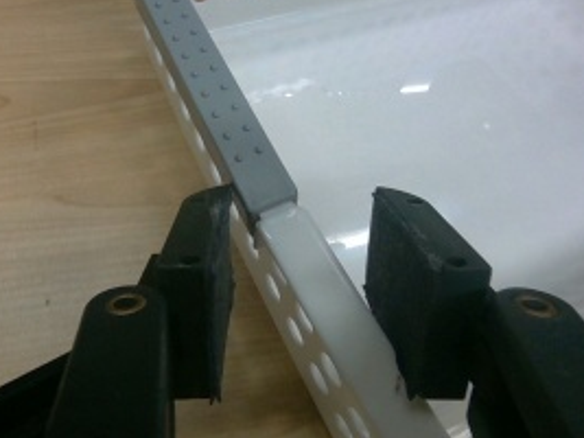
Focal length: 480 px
The grey strip seen at 204,71 or the spot at pixel 289,257: which one is farther away from the camera?
Answer: grey strip seen at 204,71
The spot at pixel 57,274 or the spot at pixel 84,106: which one is farther away from the camera?
Answer: spot at pixel 84,106
The spot at pixel 44,75 or the spot at pixel 442,82: which one is farther away from the camera?
Answer: spot at pixel 442,82
Determine whether the spot at pixel 329,128 is positioned at a distance of less than 6 in from the camera. Reply YES or NO.
Answer: NO
